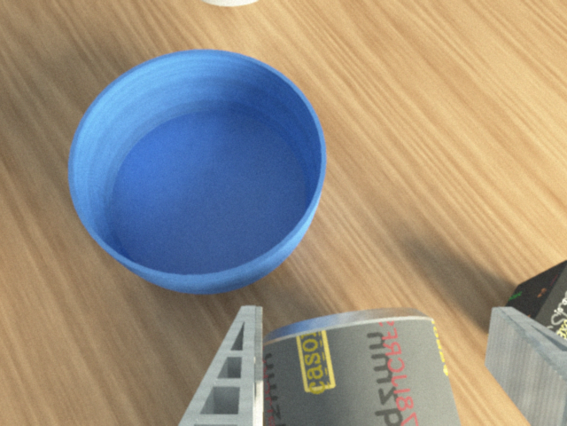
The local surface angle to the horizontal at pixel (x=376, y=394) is 3 deg.
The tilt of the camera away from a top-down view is 22 deg.
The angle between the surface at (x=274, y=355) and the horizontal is 56 deg.
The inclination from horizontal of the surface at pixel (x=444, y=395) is 49 deg.
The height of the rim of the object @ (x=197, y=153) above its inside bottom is 40mm.
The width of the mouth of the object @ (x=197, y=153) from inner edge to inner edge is 100mm.
